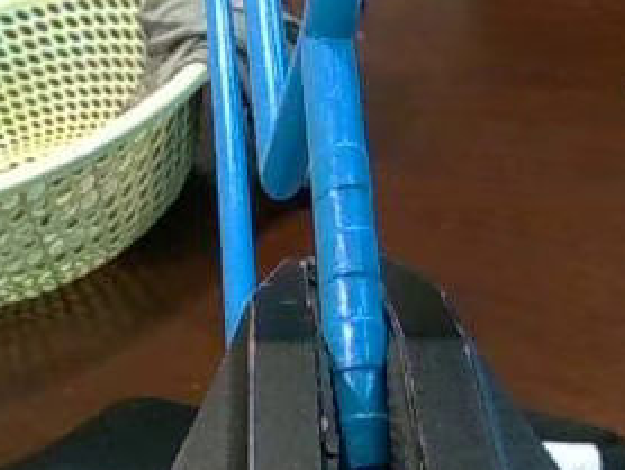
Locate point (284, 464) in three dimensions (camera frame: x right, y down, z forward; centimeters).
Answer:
(-0.2, 1.8, 7.3)

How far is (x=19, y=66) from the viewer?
0.611 m

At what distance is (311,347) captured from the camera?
8.6 cm

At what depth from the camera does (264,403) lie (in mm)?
79

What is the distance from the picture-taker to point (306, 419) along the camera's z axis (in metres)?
0.077

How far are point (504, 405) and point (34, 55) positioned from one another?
1.908ft

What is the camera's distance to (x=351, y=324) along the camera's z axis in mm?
88

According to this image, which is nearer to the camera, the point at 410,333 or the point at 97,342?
the point at 410,333

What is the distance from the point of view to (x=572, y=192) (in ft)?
1.496

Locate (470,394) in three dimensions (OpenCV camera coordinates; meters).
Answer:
(0.014, 0.014, 0.081)

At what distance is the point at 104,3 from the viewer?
0.590 m

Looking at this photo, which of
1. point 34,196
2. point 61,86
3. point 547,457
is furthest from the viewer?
point 61,86

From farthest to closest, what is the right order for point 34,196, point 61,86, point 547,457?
point 61,86 → point 34,196 → point 547,457

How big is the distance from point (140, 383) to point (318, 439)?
334 millimetres

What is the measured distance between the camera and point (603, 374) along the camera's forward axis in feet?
1.179

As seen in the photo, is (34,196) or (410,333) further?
(34,196)

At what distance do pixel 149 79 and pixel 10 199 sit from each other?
11.6 cm

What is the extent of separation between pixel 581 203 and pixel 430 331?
37.6cm

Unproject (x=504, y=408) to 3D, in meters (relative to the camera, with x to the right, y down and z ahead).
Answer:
(0.017, 0.015, 0.084)

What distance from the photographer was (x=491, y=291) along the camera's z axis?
407 mm

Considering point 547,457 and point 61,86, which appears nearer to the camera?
point 547,457

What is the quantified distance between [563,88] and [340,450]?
1.607ft

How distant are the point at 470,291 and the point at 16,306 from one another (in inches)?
8.80
